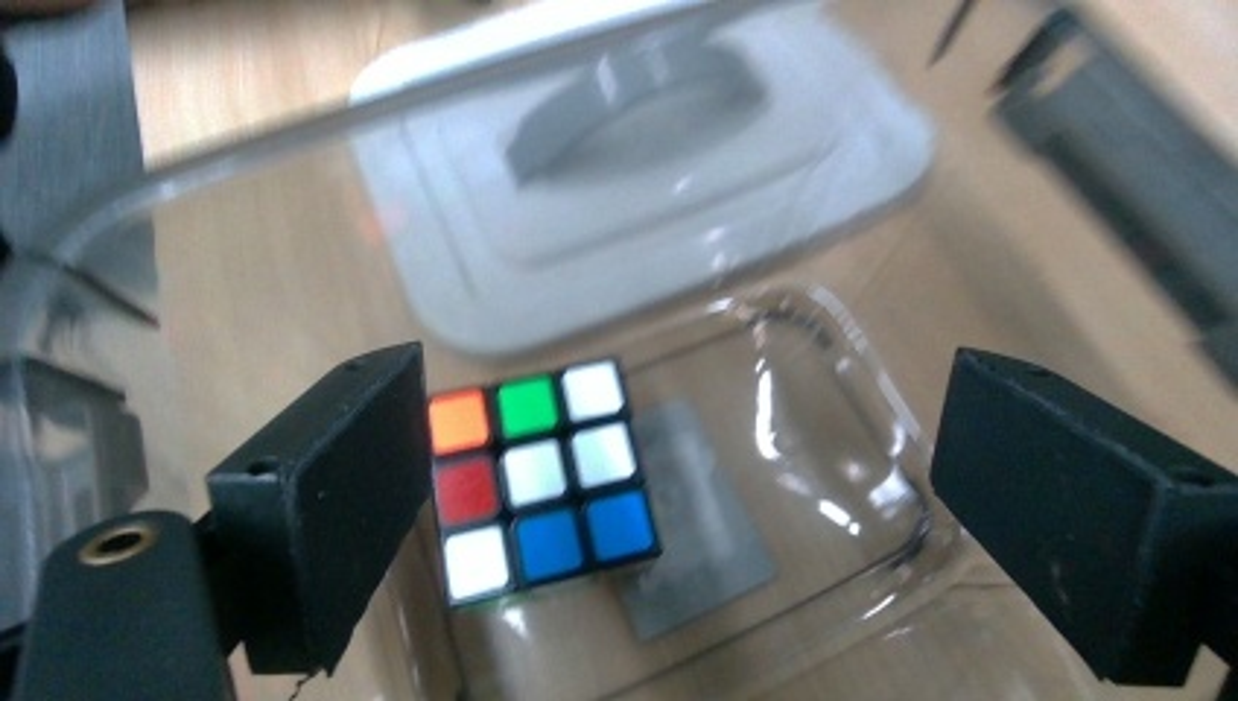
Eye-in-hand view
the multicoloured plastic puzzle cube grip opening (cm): 5.4
